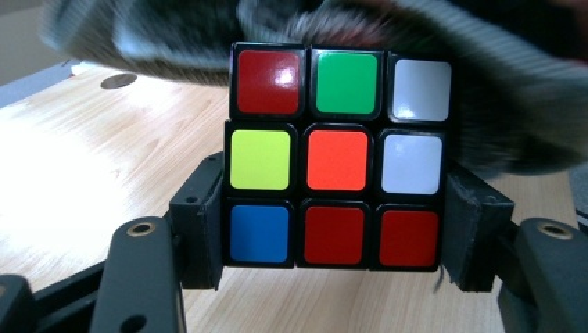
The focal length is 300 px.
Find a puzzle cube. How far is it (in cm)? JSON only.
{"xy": [336, 156], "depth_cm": 8.3}
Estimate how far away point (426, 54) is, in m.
0.08
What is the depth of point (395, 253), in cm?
8.4
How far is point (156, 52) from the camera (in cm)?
10.4
